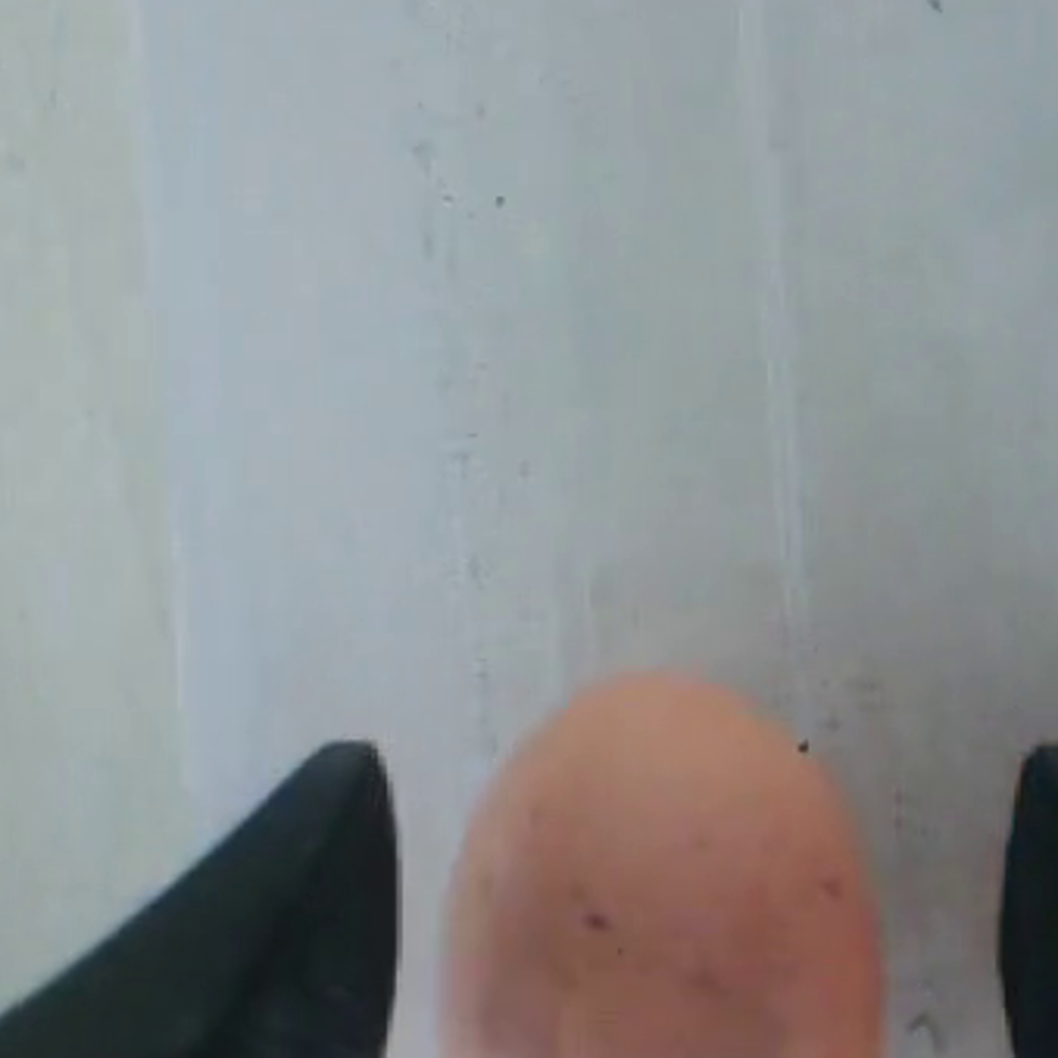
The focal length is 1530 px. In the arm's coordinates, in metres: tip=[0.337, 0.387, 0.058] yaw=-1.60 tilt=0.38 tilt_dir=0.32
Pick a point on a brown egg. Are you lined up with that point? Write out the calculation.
Brown egg: pixel (666, 975)
Spot straight below the gripper: (719, 823)
Error right in the image: about -0.005 m
Error up in the image: about -0.013 m
Image right, in the arm's axes = (cos(yaw), sin(yaw)) = (cos(-1.60), sin(-1.60)) = (-0.029, -1.000)
Image up, in the arm's axes = (-sin(yaw), cos(yaw)) = (1.000, -0.029)
Move = error right * image right + error up * image up = -0.005 * (-0.029, -1.000) + (-0.013) * (1.000, -0.029) = (-0.013, 0.005) m
New position = tip + move = (0.337, 0.387) + (-0.013, 0.005) = (0.324, 0.392) m
Distance to move = sqrt((-0.013)^2 + 0.005^2) = 0.014 m
Lined up (within 0.02 m)? 0.014 < 0.02, so yes
